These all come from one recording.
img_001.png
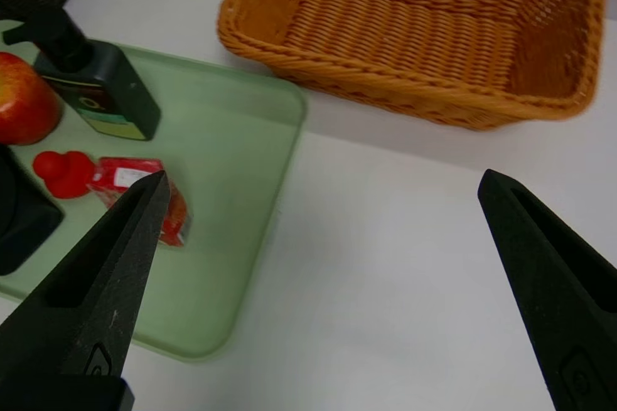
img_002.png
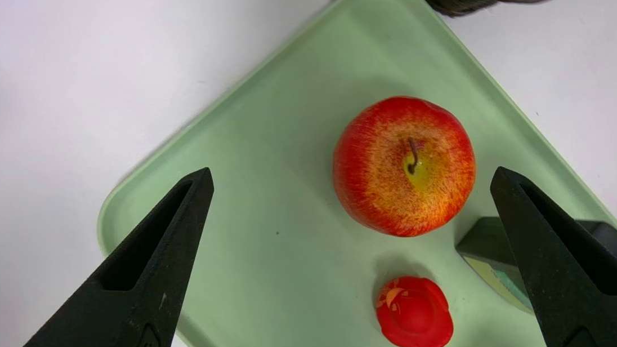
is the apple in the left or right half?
right
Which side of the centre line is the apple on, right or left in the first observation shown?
left
